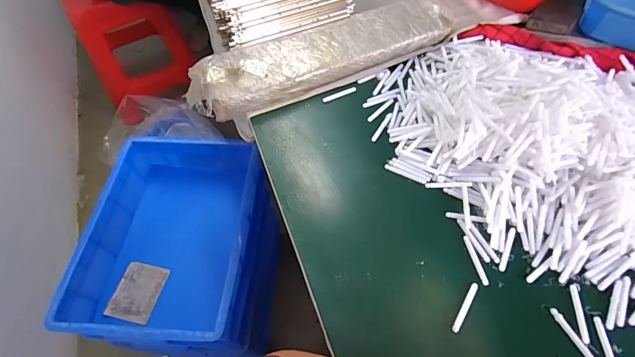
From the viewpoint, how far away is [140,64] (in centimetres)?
132.4

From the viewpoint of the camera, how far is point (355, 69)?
564 mm

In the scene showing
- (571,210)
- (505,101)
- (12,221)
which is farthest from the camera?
(12,221)

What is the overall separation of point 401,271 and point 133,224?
0.644 metres

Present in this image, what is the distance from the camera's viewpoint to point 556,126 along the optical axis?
441 millimetres

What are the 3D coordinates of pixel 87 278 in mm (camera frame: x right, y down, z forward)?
(-433, 187, 670)

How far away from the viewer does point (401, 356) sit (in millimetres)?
364

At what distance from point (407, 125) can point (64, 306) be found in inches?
26.03

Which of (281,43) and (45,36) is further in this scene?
(45,36)

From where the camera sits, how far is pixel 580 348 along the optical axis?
361 mm

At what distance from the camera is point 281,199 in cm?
46.6

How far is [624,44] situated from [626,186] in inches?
13.12

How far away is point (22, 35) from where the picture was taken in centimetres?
118.2

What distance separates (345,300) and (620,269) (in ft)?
1.038

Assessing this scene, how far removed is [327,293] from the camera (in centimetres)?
39.8

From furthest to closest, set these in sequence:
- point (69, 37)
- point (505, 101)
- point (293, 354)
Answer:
point (69, 37)
point (505, 101)
point (293, 354)

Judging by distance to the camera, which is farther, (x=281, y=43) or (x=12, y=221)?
(x=12, y=221)

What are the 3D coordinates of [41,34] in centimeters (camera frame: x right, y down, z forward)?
(-100.7, -53.0, 127.2)

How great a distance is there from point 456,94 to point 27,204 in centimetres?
130.9

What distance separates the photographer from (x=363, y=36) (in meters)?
0.574

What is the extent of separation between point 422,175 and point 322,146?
0.147 meters

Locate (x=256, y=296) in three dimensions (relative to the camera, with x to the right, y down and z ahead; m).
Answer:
(-0.147, 0.289, 0.864)

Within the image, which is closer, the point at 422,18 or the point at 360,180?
the point at 360,180
